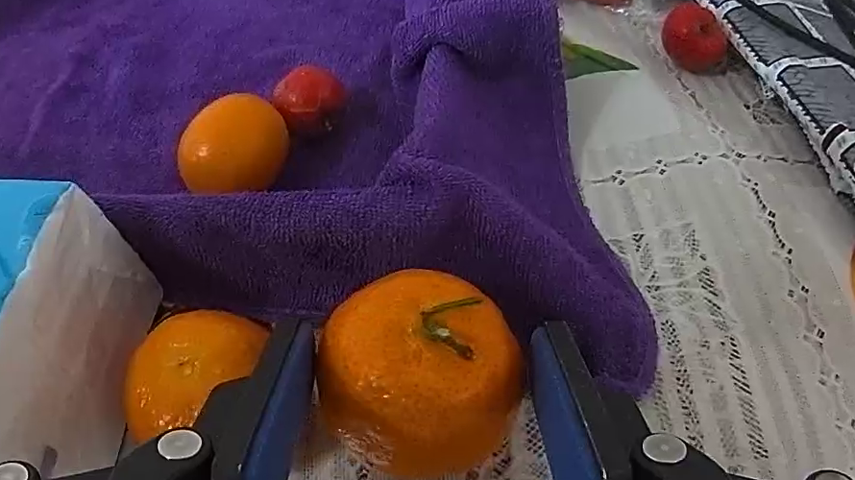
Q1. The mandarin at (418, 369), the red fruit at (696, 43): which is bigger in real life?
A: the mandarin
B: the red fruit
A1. A: the mandarin

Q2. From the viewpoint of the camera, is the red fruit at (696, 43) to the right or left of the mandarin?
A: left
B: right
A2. B: right

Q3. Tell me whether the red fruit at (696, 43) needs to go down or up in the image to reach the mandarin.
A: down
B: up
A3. A: down

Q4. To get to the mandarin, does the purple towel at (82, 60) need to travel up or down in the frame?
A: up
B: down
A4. B: down

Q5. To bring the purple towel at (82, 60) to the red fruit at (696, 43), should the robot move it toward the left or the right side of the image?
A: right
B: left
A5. A: right

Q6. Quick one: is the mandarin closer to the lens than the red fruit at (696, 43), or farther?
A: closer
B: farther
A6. A: closer

